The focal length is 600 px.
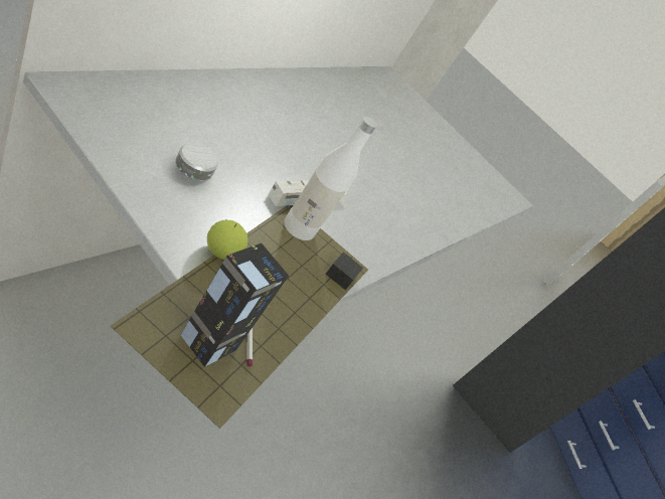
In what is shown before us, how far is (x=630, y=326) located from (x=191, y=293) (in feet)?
4.740

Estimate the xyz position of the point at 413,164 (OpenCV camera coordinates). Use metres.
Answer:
(0.243, -0.255, 1.795)

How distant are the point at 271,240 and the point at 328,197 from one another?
0.150 metres

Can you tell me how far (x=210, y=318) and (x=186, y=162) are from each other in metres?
0.438

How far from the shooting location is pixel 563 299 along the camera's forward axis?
1.985 metres

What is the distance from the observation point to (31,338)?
5.304ft

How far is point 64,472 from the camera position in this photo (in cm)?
143.6

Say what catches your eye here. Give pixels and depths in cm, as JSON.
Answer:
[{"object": "block", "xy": [344, 271], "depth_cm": 123.7}, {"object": "can", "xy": [196, 161], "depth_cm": 123.6}, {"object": "box", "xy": [233, 303], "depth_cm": 86.7}, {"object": "bottle", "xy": [328, 184], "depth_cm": 119.3}]

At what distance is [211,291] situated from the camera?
2.924ft

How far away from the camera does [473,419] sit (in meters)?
2.279

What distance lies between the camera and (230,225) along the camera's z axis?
1100 mm

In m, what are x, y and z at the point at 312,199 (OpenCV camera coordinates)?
(-0.042, -0.102, 1.224)

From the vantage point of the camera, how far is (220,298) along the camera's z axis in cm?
88.2

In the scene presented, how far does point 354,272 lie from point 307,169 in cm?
36.0

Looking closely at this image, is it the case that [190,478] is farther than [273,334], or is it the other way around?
[190,478]

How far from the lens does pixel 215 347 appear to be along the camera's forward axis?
3.022 ft

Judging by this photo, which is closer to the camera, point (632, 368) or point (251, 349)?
point (251, 349)

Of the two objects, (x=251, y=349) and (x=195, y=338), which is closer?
(x=195, y=338)
